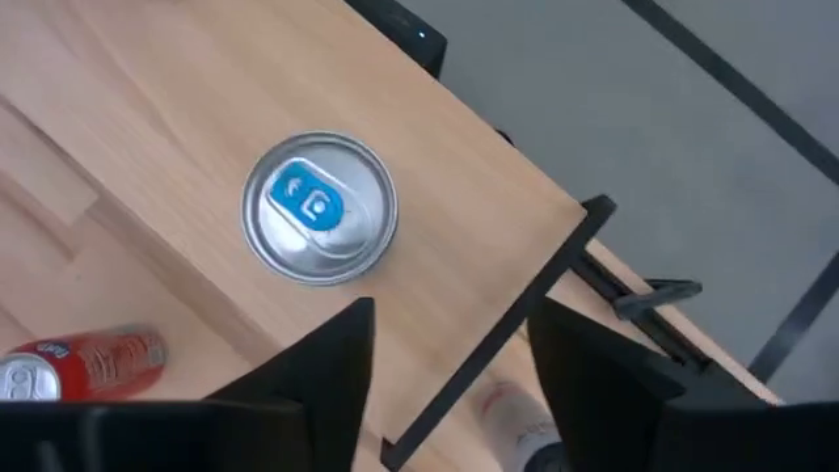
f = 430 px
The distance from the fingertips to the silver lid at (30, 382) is 32.6 cm.
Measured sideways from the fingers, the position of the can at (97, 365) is 24.5 cm to the left.
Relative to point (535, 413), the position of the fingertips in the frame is higher.
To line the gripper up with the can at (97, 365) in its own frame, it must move 13.9 cm down.
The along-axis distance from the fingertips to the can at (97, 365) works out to 16.1 cm.
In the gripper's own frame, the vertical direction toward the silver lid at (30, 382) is down.
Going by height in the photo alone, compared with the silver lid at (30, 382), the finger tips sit higher.
